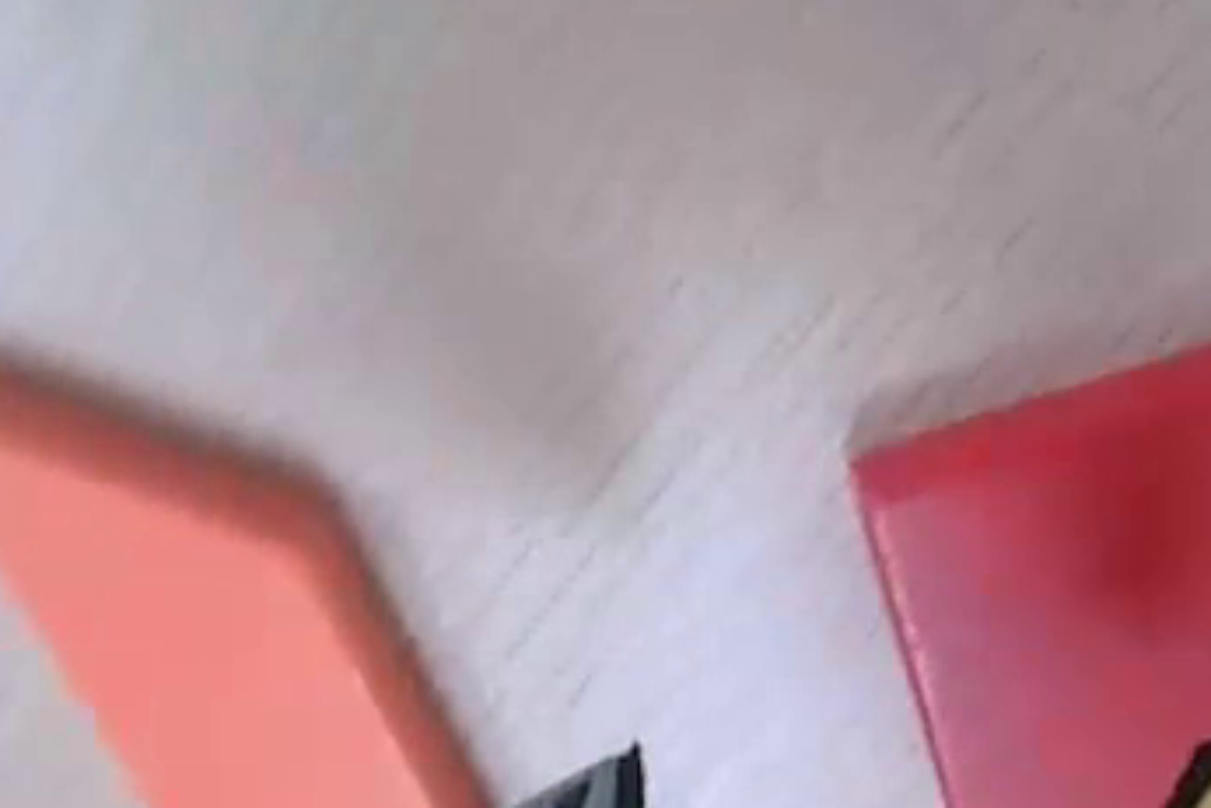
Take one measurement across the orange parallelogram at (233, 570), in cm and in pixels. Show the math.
True span ≈ 2.9 cm
Edges: (69, 681), (340, 500)
Span in pixels = sqrt((340 - 69)^2 + (681 - 500)^2) = 326 px
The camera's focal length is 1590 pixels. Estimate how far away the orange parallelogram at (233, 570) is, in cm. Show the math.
Depth = focal length * true span / span in pixels = 1590 * 2.9 / 326 = 14.1 cm
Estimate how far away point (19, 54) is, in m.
0.12
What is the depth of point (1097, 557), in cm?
13.8
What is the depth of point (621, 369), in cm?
13.2
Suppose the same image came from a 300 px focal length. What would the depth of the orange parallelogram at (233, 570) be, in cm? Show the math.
Depth = focal length * true span / span in pixels = 300 * 2.9 / 326 = 2.7 cm
